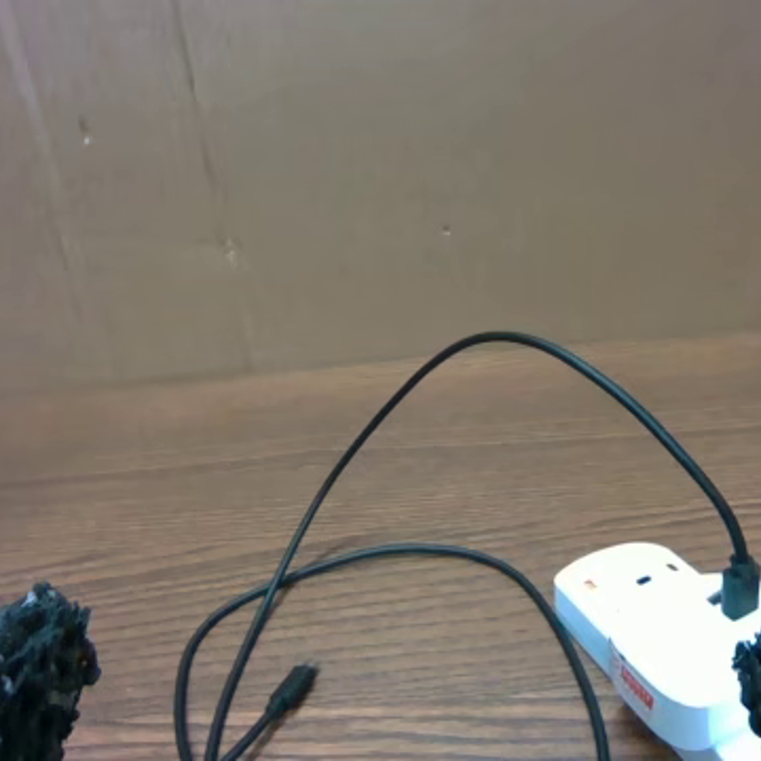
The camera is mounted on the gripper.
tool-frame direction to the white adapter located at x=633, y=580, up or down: Down.
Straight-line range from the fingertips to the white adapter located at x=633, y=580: 24.7 cm.
